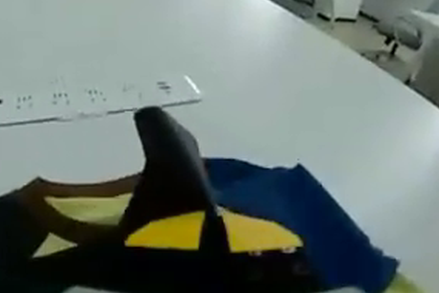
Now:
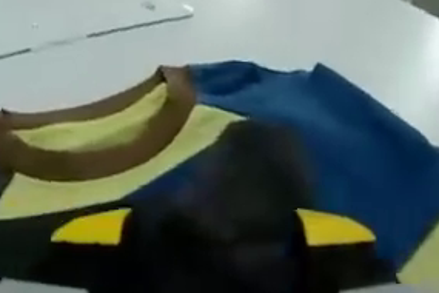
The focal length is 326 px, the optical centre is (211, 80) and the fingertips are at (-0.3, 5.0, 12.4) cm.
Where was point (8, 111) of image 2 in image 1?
[44, 180]
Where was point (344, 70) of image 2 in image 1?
[324, 167]
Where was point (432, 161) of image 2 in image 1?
[371, 260]
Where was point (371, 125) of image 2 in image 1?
[329, 226]
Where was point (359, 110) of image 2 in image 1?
[321, 211]
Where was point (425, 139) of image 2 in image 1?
[369, 242]
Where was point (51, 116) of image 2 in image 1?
[79, 189]
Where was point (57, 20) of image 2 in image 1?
[84, 89]
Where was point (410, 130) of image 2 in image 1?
[358, 233]
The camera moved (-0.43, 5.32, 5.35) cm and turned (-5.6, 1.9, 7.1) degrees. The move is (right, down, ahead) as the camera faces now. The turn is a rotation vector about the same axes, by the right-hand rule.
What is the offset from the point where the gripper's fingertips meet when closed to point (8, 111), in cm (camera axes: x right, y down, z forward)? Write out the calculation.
Same point in image 1: (44, 180)
Lens distortion: too large to triangulate
Estimated depth ≈ 17.8 cm
Right of the camera ≈ -12.9 cm
Down from the camera ≈ 2.0 cm
From the fingertips = (right, down, depth) - fingertips = (-12.9, 2.0, 17.8) - (-0.3, 5.0, 12.4) = (-12.6, -3.0, 5.4) cm
Between the fingers? no
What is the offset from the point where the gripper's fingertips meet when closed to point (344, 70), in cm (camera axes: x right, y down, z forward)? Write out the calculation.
Same point in image 1: (324, 167)
Lens distortion: too large to triangulate
Estimated depth ≈ 27.6 cm
Right of the camera ≈ 12.0 cm
Down from the camera ≈ -0.9 cm
From the fingertips = (right, down, depth) - fingertips = (12.0, -0.9, 27.6) - (-0.3, 5.0, 12.4) = (12.3, -5.9, 15.2) cm
Between the fingers? no
